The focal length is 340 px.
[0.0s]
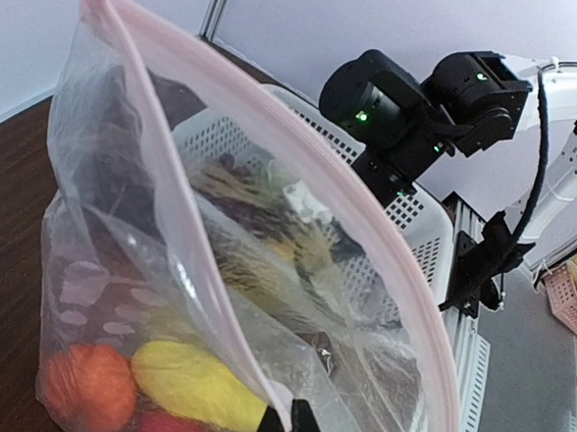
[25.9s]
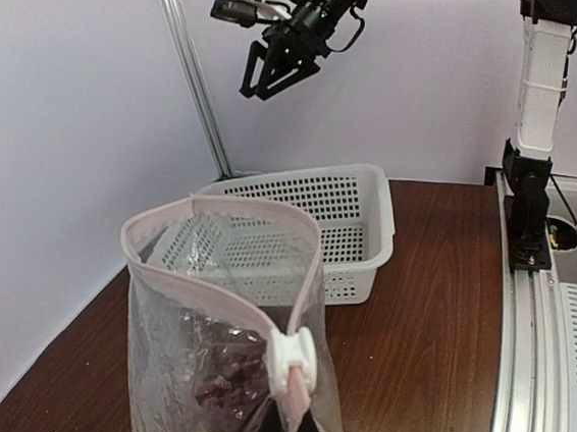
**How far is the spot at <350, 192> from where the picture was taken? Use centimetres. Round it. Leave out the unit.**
59

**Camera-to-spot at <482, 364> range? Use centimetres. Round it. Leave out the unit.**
33

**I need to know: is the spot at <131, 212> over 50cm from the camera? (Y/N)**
Y

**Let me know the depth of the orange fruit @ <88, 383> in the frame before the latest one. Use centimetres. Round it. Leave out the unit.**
22

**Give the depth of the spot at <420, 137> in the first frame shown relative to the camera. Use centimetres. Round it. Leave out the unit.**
28

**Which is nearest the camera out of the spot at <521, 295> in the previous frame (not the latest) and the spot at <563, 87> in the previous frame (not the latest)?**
spot at <563, 87> in the previous frame (not the latest)

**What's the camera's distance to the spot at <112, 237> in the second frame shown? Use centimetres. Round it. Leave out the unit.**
68

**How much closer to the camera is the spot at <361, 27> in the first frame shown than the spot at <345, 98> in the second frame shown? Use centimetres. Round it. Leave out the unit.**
11

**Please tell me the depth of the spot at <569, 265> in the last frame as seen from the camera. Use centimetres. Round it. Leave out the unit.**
40

